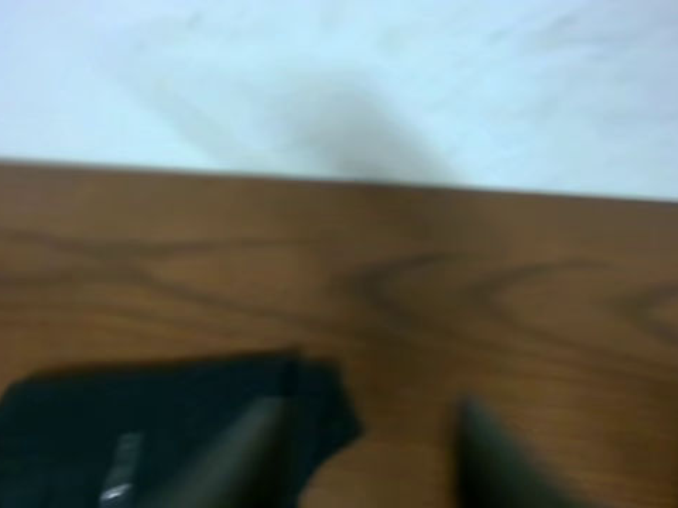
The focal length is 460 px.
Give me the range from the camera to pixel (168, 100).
35 cm

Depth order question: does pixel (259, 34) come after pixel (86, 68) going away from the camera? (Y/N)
N

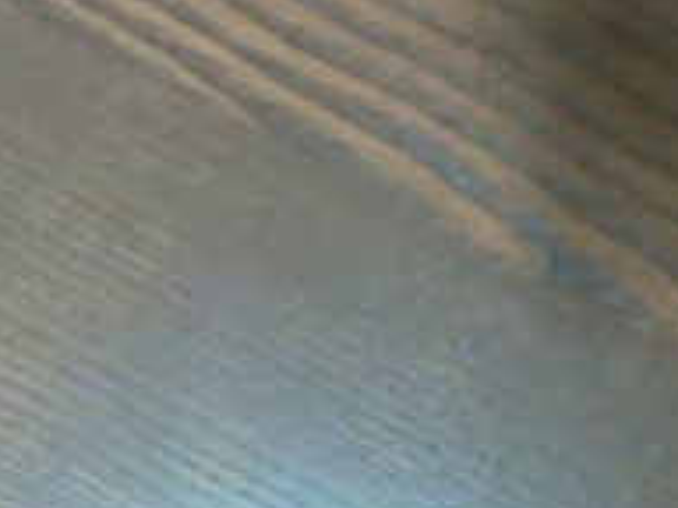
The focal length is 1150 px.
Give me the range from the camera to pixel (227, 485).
29 cm

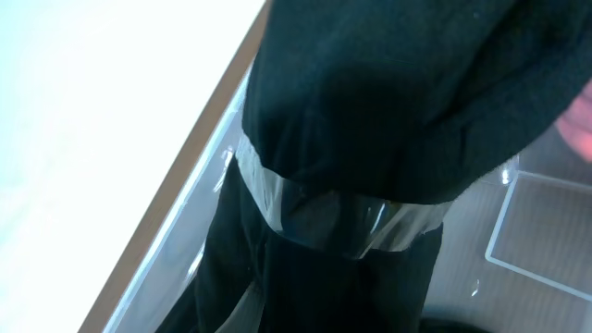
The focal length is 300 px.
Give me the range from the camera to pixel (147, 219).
45 cm

